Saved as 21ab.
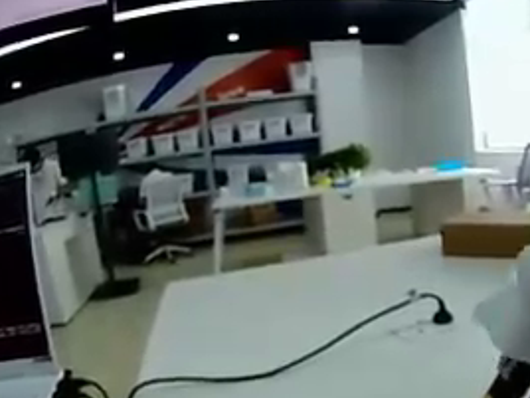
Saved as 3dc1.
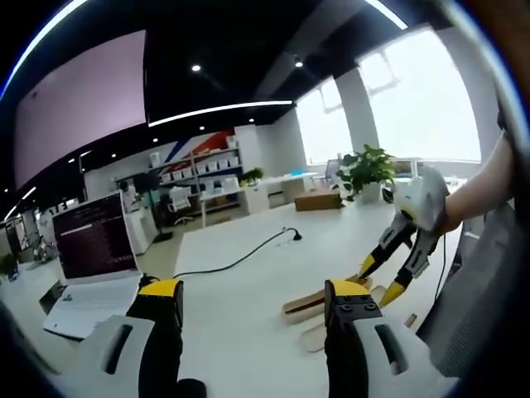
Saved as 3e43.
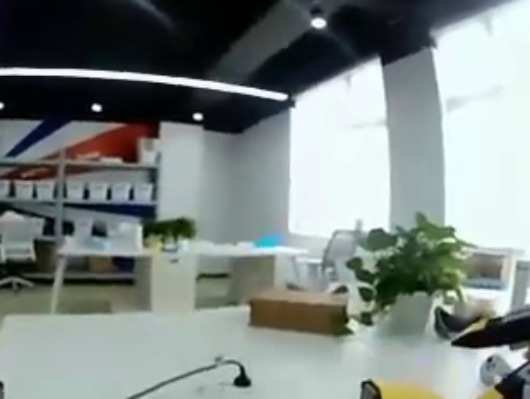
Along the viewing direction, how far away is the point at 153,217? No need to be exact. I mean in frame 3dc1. 4.2 meters
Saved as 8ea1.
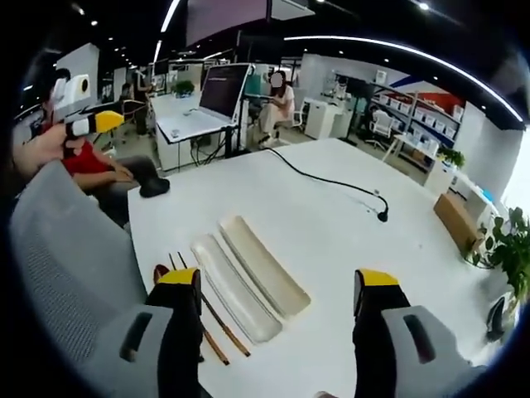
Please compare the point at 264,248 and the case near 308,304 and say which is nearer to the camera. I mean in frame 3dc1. The case near 308,304
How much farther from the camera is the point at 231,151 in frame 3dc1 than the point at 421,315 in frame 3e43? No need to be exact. 4.8 meters
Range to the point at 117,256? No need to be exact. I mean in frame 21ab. 5.4 meters
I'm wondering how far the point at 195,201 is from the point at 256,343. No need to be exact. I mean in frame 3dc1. 5.6 meters
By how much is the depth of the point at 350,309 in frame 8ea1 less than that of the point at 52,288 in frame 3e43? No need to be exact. 4.0 meters
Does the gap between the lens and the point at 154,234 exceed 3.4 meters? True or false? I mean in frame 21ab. True
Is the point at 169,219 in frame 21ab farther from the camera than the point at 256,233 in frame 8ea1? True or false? True
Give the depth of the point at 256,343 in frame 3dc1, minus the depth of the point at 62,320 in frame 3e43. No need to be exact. -0.7 meters
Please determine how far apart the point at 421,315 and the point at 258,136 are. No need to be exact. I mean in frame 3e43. 5.0 meters
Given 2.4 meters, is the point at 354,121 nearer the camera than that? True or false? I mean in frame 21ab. False
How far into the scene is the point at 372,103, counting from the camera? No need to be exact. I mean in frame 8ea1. 4.3 meters
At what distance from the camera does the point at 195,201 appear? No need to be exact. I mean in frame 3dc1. 5.5 meters
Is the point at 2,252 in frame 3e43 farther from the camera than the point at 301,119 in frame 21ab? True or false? False
